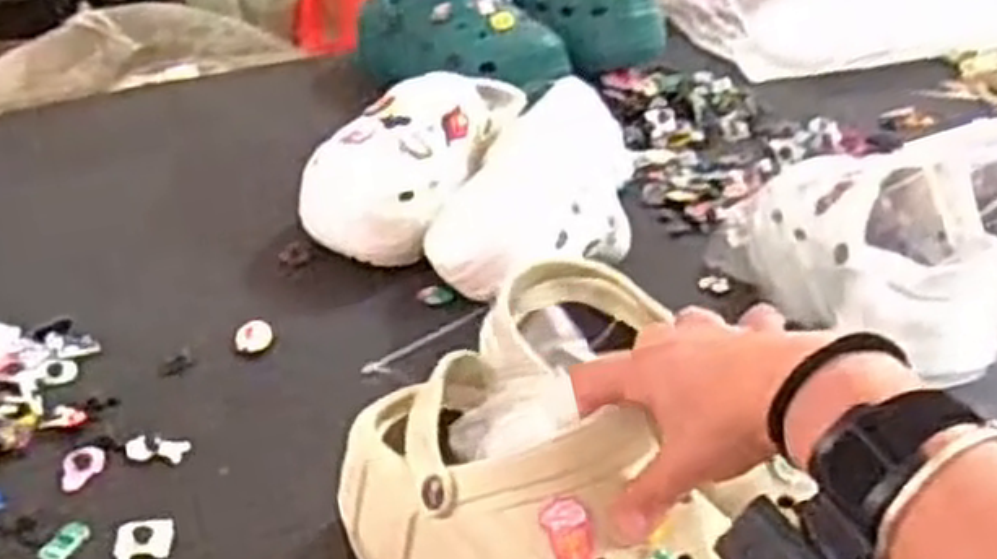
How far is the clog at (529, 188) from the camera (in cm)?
90.7
